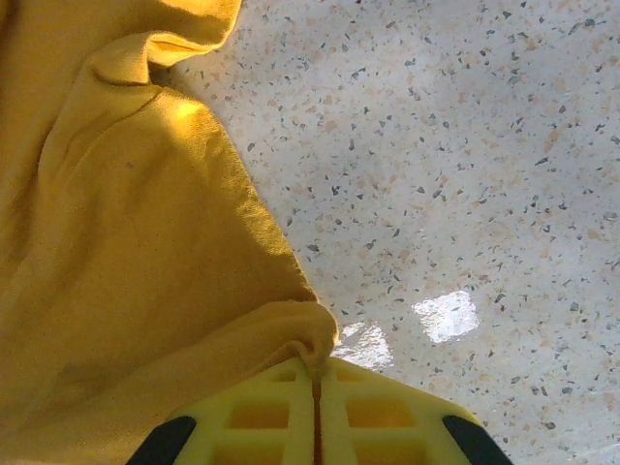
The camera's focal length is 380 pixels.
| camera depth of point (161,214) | 0.14 meters |
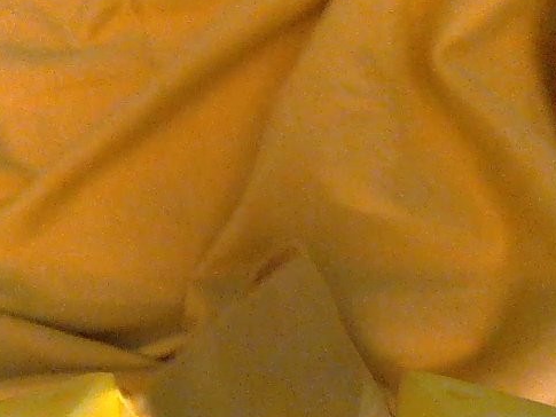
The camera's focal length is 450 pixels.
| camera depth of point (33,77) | 0.14 meters |
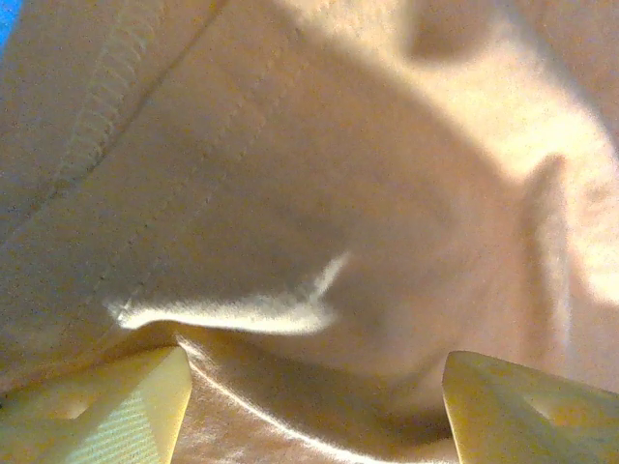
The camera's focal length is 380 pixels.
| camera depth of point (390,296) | 0.11 meters |
